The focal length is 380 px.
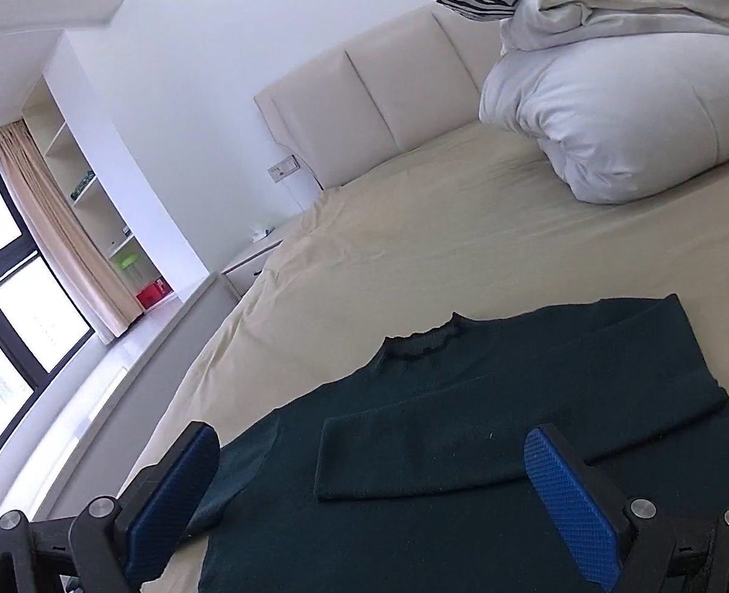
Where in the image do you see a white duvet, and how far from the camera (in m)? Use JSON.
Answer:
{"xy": [645, 109], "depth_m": 0.394}

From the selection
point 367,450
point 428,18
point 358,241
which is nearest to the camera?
point 367,450

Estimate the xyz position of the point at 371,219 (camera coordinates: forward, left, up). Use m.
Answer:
(1.086, -0.021, 0.222)

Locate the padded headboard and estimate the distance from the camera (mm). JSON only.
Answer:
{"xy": [382, 85], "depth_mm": 1592}

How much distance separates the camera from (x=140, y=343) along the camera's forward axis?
1639 mm

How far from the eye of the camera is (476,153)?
46.11 inches

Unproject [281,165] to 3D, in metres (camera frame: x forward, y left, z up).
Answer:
(2.131, 0.489, 0.777)

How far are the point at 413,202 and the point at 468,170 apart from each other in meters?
0.199

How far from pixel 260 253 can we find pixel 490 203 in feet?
4.815

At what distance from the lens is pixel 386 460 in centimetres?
34.9

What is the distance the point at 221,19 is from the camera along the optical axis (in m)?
1.668

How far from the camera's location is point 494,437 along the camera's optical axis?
0.311 metres

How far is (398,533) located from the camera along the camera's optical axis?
0.278 metres

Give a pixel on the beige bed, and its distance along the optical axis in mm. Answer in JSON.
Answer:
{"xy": [504, 243], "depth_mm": 599}

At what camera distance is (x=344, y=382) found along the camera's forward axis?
0.499 metres

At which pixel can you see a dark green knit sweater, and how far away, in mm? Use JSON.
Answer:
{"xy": [443, 570], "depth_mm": 232}

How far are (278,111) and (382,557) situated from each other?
2.066 meters

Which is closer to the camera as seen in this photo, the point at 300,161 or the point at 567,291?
the point at 567,291

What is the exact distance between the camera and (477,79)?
148.5cm

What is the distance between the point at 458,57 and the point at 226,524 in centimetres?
183.5

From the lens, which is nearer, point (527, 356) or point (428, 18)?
point (527, 356)
